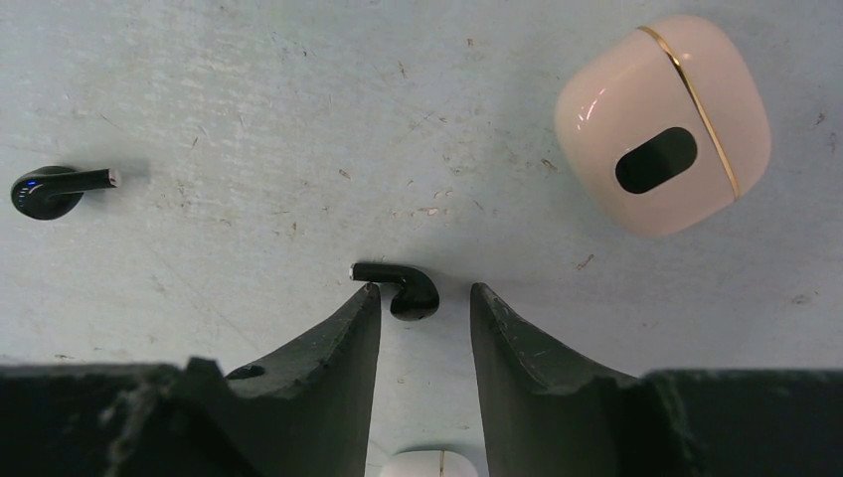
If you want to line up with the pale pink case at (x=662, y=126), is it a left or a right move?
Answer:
right
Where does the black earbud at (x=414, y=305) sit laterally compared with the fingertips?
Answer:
left by 0.3cm
